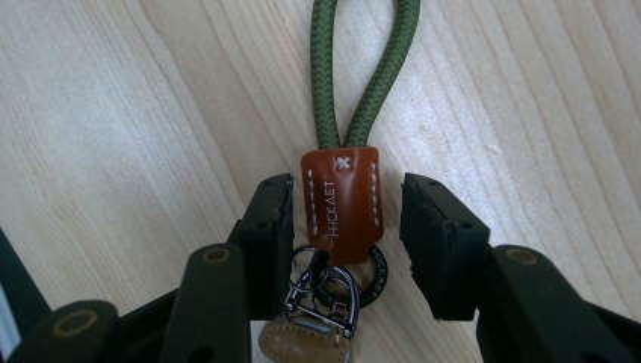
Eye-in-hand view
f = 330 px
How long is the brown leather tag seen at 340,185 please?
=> Around 0.038 meters, longest side.
